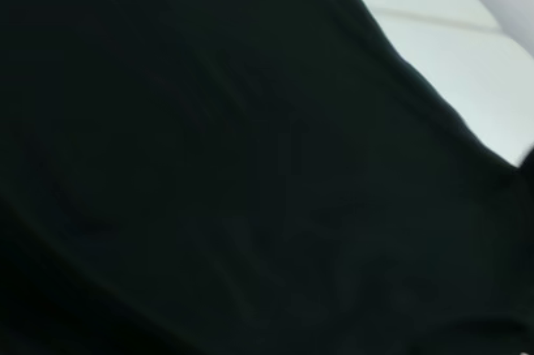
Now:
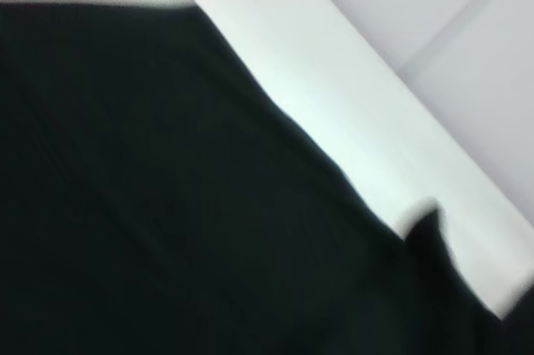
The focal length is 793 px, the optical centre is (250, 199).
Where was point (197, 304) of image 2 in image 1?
[422, 352]
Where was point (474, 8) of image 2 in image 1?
out of view
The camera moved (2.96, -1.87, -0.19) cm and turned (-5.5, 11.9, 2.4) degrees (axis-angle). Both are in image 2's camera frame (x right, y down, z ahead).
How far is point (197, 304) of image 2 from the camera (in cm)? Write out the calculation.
Same point in image 1: (422, 352)
Lens distortion: small
Corrected for the turn = (422, 352) rotated by (5.5, -11.9, -2.4) degrees = (258, 268)
Disparity in x = 258 - 197 = 61 px
Pixels from centre = 258 - 250 = 8 px
Depth = (focal length × move right - pixels from centre × move ahead) / disparity = (793 × 2.96 - 8 × (-0.19)) / 61 = (2347.28 - (-1.52)) / 61 = 2348.8 / 61 = 38.5 cm
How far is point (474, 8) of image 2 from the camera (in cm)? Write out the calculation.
Same point in image 1: out of view, so can't triangulate
Depth by eye ≈ 87.1 cm
